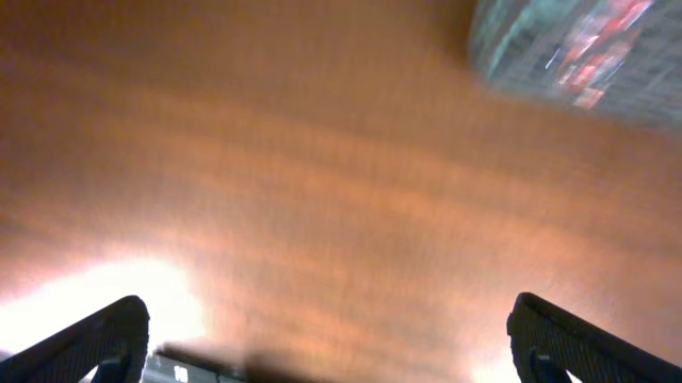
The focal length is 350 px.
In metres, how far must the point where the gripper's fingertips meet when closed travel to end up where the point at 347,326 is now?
0.337

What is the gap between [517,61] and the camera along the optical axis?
31.7 centimetres

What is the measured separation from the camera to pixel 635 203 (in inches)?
15.45

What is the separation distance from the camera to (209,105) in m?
0.429

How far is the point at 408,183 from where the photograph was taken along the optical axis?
41.1 centimetres

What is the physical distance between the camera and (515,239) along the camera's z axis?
40.0 cm

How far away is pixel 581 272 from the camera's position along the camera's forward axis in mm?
394

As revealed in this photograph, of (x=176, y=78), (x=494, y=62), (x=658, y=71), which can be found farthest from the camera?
(x=176, y=78)

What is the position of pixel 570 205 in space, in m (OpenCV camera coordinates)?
(0.265, 0.015, 0.397)

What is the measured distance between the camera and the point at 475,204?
0.404m

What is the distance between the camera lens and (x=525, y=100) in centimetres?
40.6

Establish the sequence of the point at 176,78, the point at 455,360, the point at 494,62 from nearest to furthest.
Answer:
the point at 494,62, the point at 455,360, the point at 176,78

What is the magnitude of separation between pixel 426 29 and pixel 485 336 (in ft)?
1.216

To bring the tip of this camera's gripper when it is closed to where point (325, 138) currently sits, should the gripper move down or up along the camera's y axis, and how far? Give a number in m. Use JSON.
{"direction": "up", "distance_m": 0.099}

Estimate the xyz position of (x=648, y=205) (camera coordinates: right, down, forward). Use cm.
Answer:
(35.1, 1.5, 39.1)

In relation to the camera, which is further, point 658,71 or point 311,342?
point 311,342

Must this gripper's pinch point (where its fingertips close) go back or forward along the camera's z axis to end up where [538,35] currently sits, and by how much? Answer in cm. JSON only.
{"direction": "forward", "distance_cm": 17.0}

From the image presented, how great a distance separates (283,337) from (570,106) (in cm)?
43.4

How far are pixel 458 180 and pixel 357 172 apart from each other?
11.9 centimetres

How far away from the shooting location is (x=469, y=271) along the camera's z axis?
402 mm

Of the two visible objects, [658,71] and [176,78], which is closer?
[658,71]

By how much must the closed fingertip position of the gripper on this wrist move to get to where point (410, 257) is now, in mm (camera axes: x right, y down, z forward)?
(82, 43, 312)

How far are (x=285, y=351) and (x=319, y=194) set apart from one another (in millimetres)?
193

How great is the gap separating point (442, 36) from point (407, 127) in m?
0.118

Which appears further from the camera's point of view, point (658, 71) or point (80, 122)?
point (80, 122)

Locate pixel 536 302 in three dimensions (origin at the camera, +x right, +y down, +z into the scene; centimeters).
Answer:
(4.7, 2.7, 8.3)

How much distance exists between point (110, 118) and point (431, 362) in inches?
19.53
